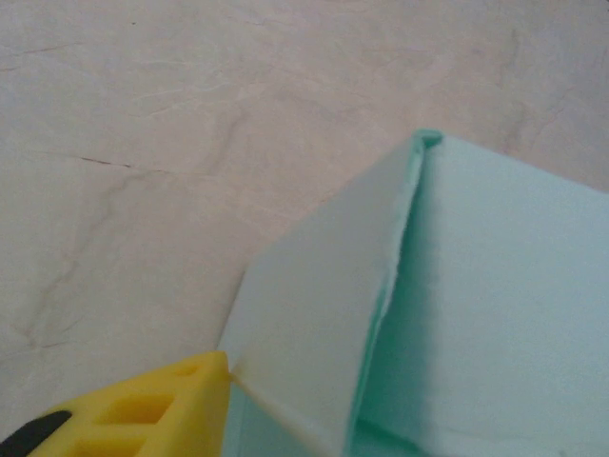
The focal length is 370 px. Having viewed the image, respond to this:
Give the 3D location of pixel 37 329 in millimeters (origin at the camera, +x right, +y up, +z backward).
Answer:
(-80, -31, -114)

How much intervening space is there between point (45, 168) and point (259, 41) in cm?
12.7

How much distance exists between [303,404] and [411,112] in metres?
0.197

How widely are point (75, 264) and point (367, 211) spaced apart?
104 millimetres

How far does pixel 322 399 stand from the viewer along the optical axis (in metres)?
0.061

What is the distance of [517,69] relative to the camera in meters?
0.293

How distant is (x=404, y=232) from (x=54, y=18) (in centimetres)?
18.7

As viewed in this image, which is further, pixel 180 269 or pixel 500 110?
pixel 500 110

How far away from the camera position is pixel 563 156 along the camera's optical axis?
26.1 centimetres

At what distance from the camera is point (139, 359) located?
0.120 meters

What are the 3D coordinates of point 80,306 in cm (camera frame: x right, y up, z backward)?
(-7.1, -2.5, -12.0)

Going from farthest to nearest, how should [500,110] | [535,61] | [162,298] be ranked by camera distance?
[535,61]
[500,110]
[162,298]

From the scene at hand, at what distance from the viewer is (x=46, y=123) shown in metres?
0.142

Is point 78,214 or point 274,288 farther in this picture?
point 78,214

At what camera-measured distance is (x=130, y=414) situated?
70mm

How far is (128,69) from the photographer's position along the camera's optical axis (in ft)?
0.544

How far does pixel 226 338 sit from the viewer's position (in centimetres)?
12.4
